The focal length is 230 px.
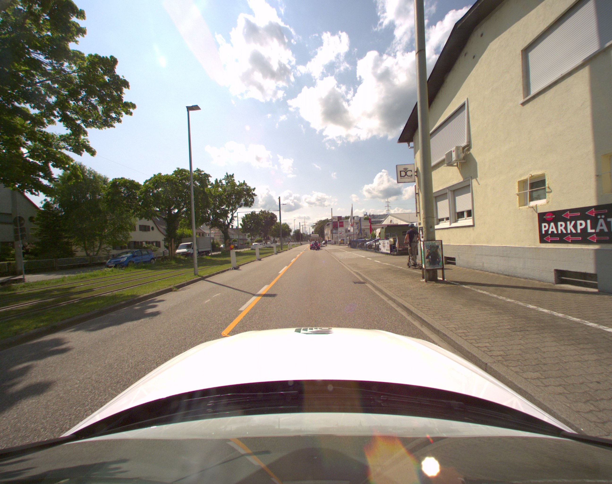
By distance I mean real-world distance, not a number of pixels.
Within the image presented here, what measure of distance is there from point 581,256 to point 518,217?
1.87 m

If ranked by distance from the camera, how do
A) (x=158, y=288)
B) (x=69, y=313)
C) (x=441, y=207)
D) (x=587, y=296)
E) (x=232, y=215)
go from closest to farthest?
(x=587, y=296), (x=69, y=313), (x=158, y=288), (x=441, y=207), (x=232, y=215)

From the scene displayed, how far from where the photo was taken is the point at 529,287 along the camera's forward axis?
5.53m

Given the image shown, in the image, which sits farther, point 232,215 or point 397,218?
point 397,218

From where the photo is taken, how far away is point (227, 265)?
1642cm

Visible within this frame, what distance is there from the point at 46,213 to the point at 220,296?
1057 inches

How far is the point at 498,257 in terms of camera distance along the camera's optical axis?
7484 millimetres

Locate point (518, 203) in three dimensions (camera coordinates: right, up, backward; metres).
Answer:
(6.11, 1.07, -6.73)

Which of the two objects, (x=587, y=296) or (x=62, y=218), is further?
(x=62, y=218)

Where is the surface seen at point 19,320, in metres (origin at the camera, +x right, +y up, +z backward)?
(-6.69, -1.81, -5.26)

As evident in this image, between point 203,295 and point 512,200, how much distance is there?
9827mm

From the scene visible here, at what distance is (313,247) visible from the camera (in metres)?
41.0

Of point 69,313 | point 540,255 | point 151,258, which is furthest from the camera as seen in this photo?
point 151,258

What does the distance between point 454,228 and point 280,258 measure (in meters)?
14.4

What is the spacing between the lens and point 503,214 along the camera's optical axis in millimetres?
7247

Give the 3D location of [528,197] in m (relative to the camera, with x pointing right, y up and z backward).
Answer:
(6.34, 1.23, -6.64)

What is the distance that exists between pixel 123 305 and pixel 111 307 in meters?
0.32

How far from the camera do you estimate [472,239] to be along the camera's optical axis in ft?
28.5

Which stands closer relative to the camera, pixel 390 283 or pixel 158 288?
pixel 390 283

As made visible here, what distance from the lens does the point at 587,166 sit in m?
5.01

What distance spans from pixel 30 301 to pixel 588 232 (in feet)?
50.6

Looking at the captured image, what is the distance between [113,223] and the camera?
25.6 m

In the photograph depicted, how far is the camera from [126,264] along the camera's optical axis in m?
18.3
